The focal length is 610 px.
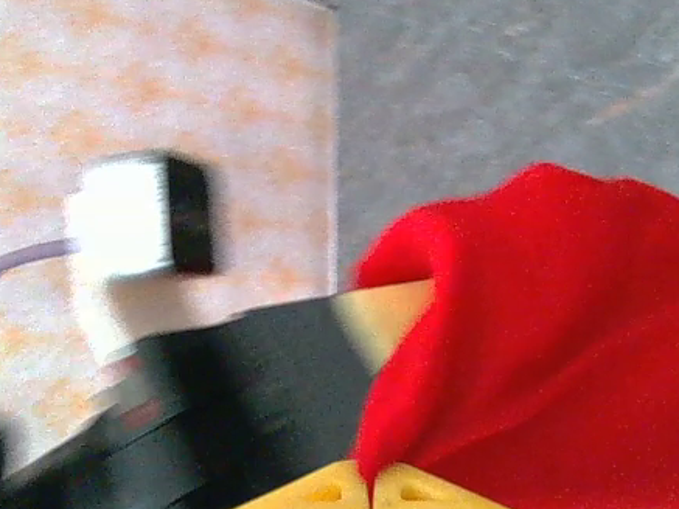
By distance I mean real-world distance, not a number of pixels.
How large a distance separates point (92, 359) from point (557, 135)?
51.7cm

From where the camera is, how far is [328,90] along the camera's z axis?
0.85 m

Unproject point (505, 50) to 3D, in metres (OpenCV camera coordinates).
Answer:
(0.145, -0.178, 0.524)

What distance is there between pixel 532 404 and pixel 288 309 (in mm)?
80

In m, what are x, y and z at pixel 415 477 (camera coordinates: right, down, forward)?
(0.010, 0.031, 0.082)

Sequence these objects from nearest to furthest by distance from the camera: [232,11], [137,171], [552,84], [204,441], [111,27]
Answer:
[204,441] → [137,171] → [552,84] → [111,27] → [232,11]

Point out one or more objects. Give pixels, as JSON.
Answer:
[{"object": "cloth", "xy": [617, 362]}]

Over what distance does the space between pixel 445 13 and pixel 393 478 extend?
0.59 metres

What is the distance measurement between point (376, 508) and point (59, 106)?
0.69 metres

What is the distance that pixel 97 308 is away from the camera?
195mm

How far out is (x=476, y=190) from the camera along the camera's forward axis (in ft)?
1.79

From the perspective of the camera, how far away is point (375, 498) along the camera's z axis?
77mm

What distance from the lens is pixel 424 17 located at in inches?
24.40

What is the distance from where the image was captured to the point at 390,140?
65.7 centimetres

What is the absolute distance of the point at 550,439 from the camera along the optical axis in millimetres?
121

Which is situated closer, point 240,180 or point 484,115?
point 484,115

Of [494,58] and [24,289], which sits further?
[24,289]

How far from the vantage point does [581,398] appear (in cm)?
12.6
